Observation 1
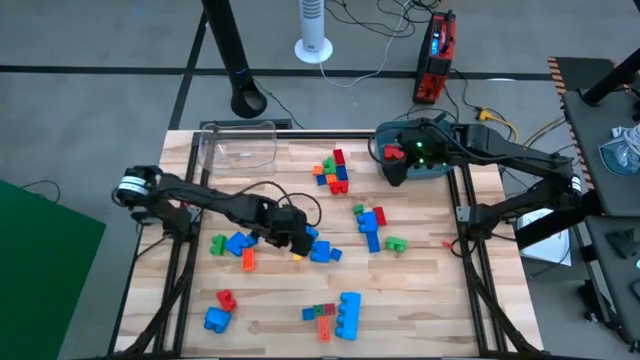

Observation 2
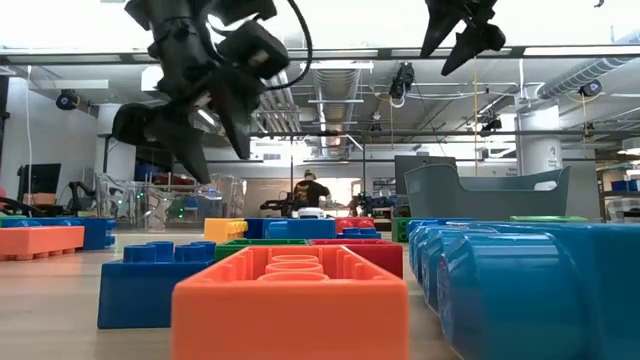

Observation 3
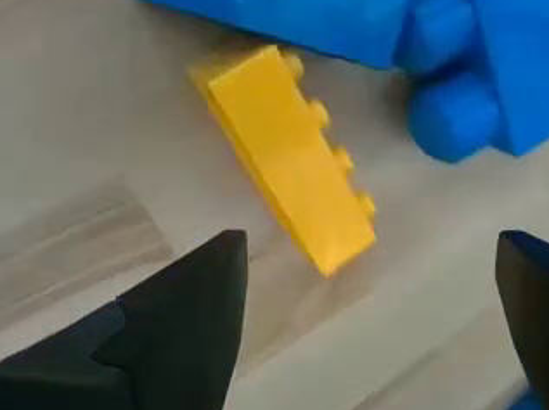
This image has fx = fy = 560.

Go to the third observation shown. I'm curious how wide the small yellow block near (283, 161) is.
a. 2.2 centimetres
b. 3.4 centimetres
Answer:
a
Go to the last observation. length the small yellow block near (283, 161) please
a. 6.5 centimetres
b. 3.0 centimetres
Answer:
a
